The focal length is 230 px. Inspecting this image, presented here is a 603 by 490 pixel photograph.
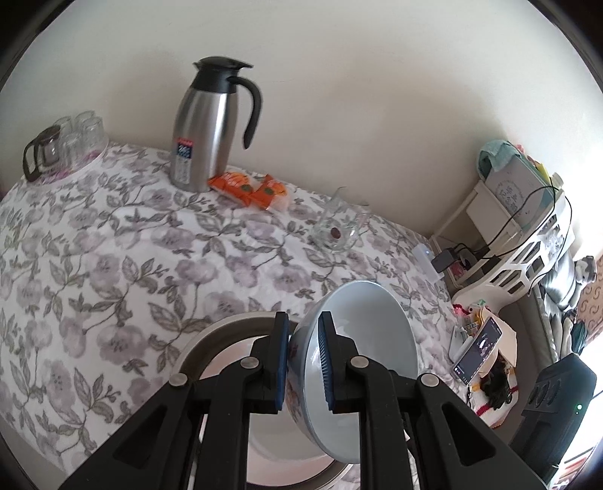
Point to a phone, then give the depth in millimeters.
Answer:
(479, 354), 376 millimeters

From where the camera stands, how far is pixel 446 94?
38.6 cm

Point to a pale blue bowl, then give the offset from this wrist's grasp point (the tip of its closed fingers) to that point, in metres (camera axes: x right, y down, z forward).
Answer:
(377, 324), offset (0.058, 0.014, 0.032)

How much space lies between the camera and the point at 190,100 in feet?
0.975

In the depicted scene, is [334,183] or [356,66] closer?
[356,66]

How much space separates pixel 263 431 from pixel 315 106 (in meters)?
0.601

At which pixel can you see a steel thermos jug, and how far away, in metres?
[203, 124], 0.333 metres

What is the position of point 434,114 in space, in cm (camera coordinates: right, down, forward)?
(34.4, -37.3, 43.4)

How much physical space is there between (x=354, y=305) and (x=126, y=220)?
39.4cm

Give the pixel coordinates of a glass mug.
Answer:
[339,225]

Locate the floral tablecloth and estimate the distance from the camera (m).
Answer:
(112, 256), 0.277 m

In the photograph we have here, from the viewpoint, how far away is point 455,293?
0.573 metres

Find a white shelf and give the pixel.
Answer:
[528, 234]

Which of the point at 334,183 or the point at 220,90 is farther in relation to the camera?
the point at 334,183

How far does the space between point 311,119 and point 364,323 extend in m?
0.484

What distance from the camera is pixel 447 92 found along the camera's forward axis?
0.381 metres

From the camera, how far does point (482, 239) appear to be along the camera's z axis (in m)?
0.728

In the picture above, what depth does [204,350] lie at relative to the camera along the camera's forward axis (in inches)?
8.50

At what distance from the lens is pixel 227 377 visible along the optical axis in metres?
0.068

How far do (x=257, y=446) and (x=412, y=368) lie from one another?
18.8 cm

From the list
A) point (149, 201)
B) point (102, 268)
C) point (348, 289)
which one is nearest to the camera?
point (348, 289)

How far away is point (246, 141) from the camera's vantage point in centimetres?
36.8

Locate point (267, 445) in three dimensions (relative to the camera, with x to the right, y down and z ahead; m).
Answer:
(-0.038, 0.209, 0.197)
